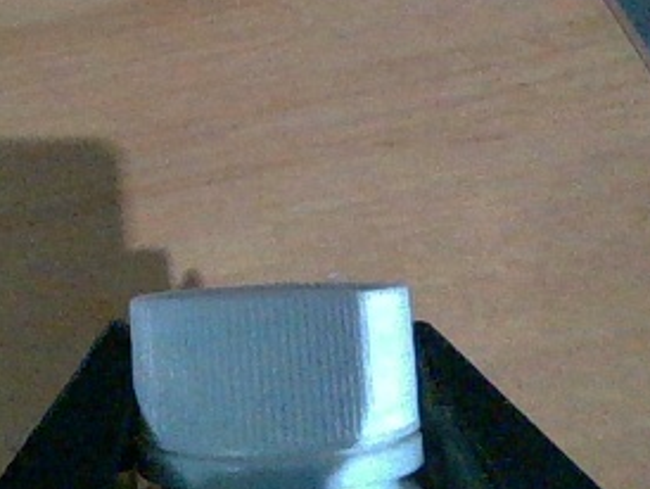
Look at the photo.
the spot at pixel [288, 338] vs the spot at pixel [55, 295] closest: The spot at pixel [288, 338].
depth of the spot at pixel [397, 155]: 22.9 cm.
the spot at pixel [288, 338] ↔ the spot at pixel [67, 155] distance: 15.7 cm.
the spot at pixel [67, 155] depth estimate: 22.5 cm.
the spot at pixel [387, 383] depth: 8.5 cm.
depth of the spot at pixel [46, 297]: 20.6 cm.
